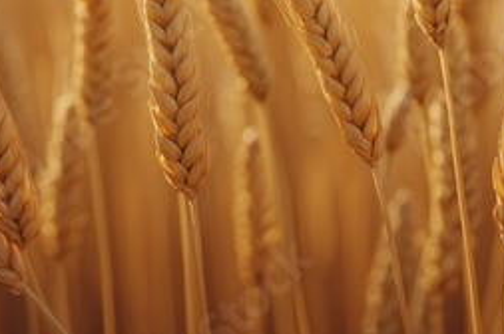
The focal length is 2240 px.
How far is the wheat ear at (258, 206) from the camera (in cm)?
74.2
